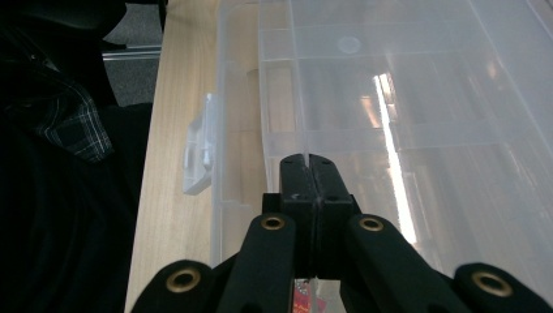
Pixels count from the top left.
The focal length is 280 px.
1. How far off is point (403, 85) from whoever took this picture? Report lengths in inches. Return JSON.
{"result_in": 9}
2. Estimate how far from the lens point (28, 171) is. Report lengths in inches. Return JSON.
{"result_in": 12}
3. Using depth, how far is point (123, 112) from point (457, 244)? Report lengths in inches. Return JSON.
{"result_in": 16}
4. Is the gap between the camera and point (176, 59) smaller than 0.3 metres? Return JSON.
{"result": false}
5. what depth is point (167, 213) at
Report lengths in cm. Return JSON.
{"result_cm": 28}
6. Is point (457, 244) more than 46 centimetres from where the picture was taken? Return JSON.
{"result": false}
